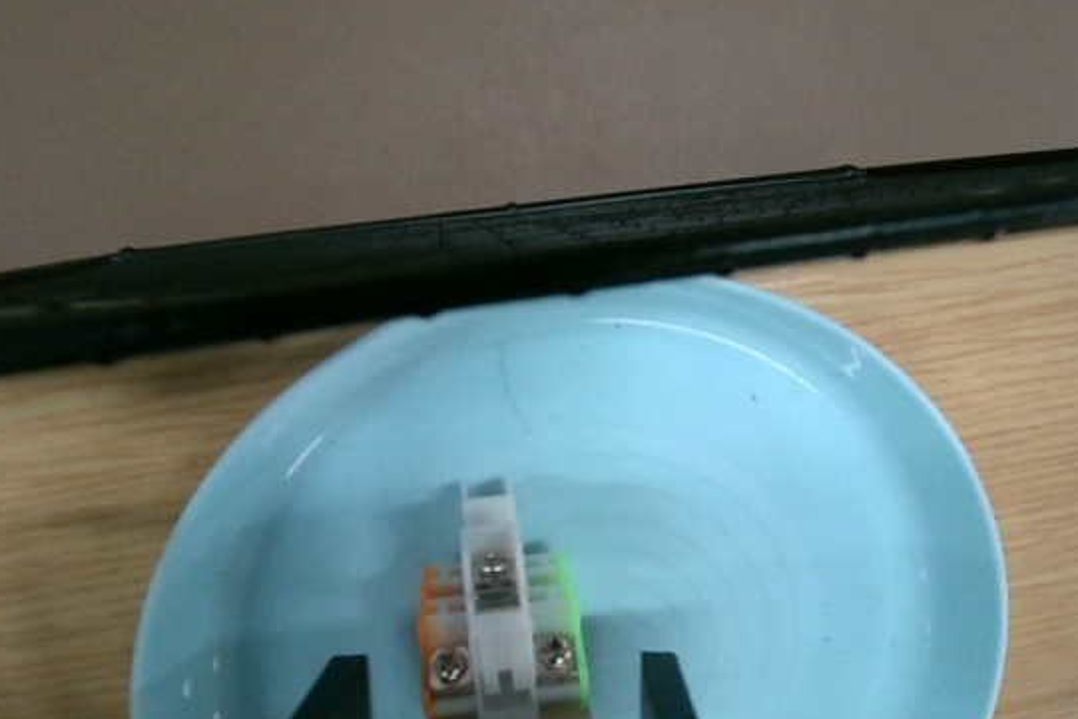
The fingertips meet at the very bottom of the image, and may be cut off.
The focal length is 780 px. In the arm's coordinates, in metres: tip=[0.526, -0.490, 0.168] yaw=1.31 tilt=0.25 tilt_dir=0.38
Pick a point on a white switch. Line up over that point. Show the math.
White switch: pixel (503, 654)
Going straight down, the gripper lands at: (505, 692)
Error right in the picture ≈ -0.001 m
Error up in the picture ≈ 0.024 m
Picture right, in the arm's axes = (cos(yaw), sin(yaw)) = (cos(1.31), sin(1.31)) = (0.258, 0.966)
Picture up, in the arm's axes = (-sin(yaw), cos(yaw)) = (-0.966, 0.258)
Move = error right × picture right + error up × picture up = -0.001 × (0.258, 0.966) + 0.024 × (-0.966, 0.258) = (-0.023, 0.005) m
New position = tip + move = (0.526, -0.490) + (-0.023, 0.005) = (0.503, -0.485) m
Distance to move = √((-0.023)² + 0.005²) = 0.024 m
Lined up before moving (within 0.02 m)? 0.024 ≥ 0.02, so no
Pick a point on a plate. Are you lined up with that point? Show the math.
Plate: pixel (790, 490)
Going straight down, the gripper lands at: (505, 692)
Error right in the picture ≈ 0.070 m
Error up in the picture ≈ 0.034 m
Picture right, in the arm's axes = (cos(yaw), sin(yaw)) = (cos(1.31), sin(1.31)) = (0.258, 0.966)
Picture up, in the arm's axes = (-sin(yaw), cos(yaw)) = (-0.966, 0.258)
Move = error right × picture right + error up × picture up = 0.070 × (0.258, 0.966) + 0.034 × (-0.966, 0.258) = (-0.015, 0.076) m
New position = tip + move = (0.526, -0.490) + (-0.015, 0.076) = (0.511, -0.414) m
Distance to move = √((-0.015)² + 0.076²) = 0.077 m
Lined up (within 0.02 m)? 0.077 ≥ 0.02, so no
